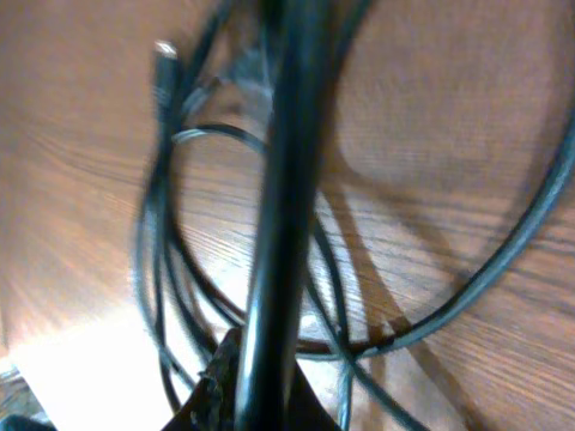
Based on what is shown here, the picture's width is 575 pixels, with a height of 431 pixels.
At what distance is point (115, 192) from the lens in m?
0.301

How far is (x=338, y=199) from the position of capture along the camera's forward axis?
0.168m

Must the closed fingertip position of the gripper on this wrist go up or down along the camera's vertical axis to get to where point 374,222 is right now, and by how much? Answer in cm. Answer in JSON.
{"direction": "up", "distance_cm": 3.2}

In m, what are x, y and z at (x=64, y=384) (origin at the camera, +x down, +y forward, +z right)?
(0.218, 0.474, -0.286)

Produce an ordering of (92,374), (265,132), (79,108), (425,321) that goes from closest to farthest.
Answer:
(425,321), (265,132), (79,108), (92,374)

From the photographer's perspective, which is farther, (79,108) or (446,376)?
(79,108)

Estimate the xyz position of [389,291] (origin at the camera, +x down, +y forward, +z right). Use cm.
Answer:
(3.0, 15.9, 4.0)

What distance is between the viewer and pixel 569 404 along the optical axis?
126 millimetres

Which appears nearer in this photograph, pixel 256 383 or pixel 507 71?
pixel 256 383

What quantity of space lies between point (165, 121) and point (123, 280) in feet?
0.512

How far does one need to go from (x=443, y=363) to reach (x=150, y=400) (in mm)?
259

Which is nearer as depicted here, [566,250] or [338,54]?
[566,250]

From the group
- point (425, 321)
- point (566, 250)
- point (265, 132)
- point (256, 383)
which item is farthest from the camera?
point (265, 132)

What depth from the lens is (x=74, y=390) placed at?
44.8 centimetres

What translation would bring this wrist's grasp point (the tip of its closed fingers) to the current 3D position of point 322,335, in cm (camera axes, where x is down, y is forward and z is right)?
(2.2, 8.9, 2.4)

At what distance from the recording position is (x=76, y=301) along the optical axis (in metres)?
0.396

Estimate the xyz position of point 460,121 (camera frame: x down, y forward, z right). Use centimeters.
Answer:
(-3.1, 13.4, 5.7)

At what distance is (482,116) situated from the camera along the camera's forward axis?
0.424 ft

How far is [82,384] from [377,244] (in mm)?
420

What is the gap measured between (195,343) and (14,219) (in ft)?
1.403

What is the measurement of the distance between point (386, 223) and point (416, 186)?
0.062 feet

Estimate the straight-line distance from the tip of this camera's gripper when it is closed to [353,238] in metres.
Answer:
0.084

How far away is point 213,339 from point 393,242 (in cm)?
13.9

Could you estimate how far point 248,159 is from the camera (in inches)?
7.84

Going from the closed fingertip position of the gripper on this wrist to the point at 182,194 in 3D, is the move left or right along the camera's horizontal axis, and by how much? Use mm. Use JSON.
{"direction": "left", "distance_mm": 58}

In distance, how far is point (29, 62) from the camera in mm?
387

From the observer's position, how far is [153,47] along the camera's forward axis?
0.238m
